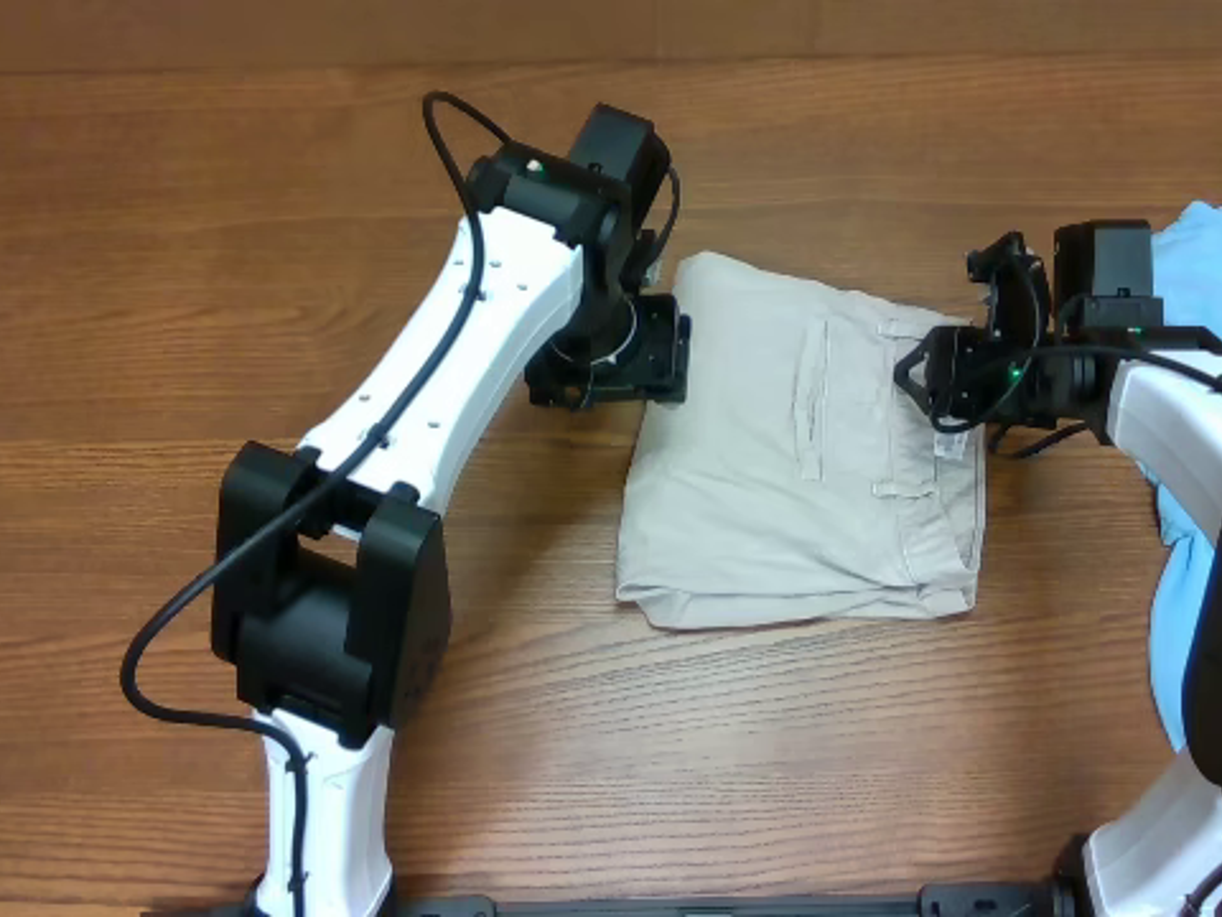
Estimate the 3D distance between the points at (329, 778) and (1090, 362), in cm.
48.2
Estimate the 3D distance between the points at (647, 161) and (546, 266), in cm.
16.5
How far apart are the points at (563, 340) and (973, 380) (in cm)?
30.7
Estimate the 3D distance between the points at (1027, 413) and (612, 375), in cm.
29.4
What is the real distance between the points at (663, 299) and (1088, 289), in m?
0.273
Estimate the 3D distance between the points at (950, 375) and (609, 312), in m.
0.268
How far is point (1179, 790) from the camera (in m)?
0.584
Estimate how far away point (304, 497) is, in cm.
51.8
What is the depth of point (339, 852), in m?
0.609
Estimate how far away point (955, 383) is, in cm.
82.6
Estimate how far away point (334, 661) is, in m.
0.512
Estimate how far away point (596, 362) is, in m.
0.744
